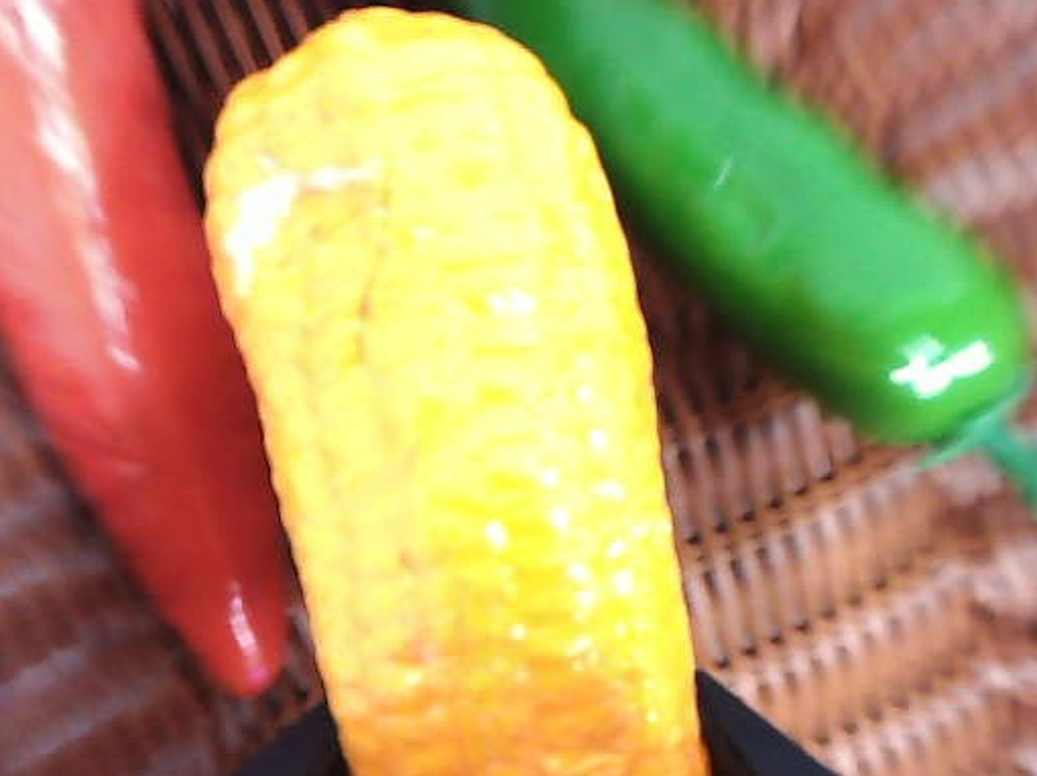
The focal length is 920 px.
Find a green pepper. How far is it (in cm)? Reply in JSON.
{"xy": [781, 216], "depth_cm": 13.5}
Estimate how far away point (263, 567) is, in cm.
14.7
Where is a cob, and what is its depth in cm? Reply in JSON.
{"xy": [478, 498], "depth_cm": 8.0}
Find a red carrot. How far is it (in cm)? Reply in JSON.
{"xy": [94, 338], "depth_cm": 12.9}
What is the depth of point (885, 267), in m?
0.133
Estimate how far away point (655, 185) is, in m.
0.141
